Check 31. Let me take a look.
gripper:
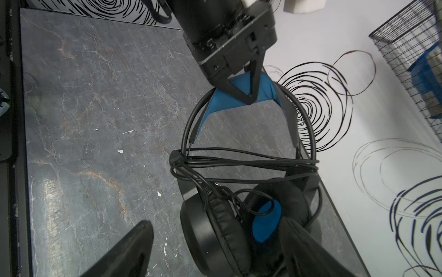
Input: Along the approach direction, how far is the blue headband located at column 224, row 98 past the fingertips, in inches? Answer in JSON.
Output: {"value_in": 5.1}
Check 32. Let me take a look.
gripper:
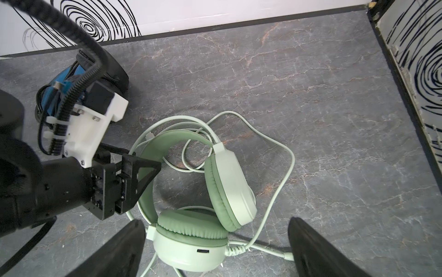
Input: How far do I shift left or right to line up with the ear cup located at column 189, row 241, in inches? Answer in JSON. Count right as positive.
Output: {"right_in": -1.2}
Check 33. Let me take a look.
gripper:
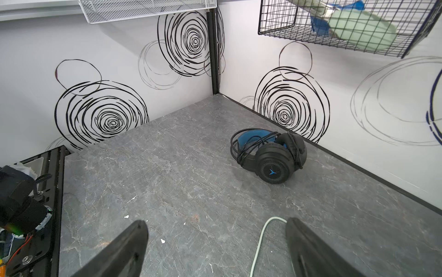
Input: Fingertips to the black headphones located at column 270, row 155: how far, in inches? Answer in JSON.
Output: {"value_in": 12.3}
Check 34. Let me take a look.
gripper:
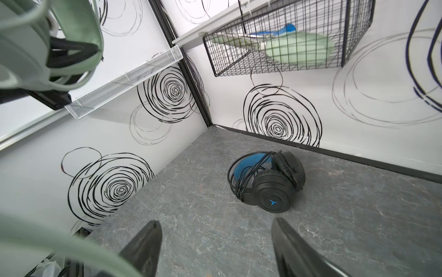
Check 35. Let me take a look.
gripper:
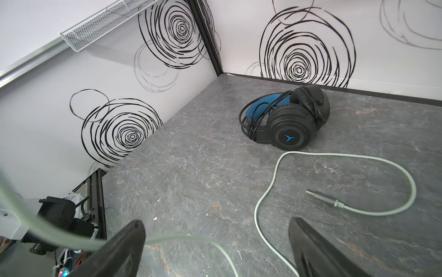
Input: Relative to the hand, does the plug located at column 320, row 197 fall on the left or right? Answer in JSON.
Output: {"value": "right"}
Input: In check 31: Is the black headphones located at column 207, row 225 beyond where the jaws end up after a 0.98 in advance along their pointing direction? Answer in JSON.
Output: {"value": true}
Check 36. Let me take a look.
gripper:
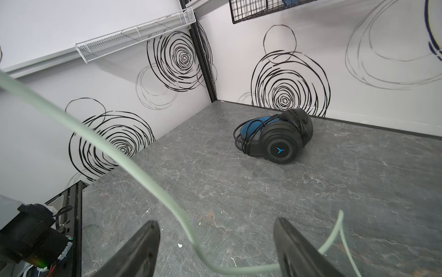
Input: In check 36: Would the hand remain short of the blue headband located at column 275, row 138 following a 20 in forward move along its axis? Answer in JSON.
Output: {"value": false}
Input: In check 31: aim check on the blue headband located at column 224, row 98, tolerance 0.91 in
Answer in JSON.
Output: {"value": false}
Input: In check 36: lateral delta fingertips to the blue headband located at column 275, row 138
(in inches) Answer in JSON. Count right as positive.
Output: {"right_in": 5.5}
